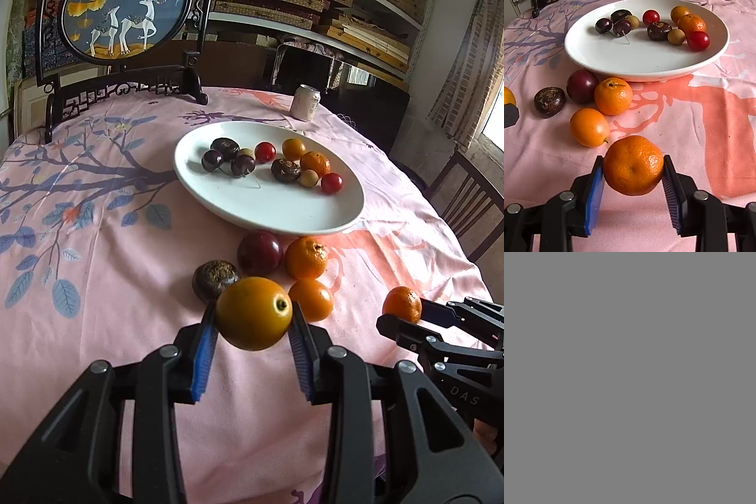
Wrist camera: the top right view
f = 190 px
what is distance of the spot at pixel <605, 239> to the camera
Roughly 125 mm.
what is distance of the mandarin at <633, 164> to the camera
Roughly 103 mm.
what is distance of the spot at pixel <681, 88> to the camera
Roughly 212 mm.
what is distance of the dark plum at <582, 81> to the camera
Roughly 197 mm.
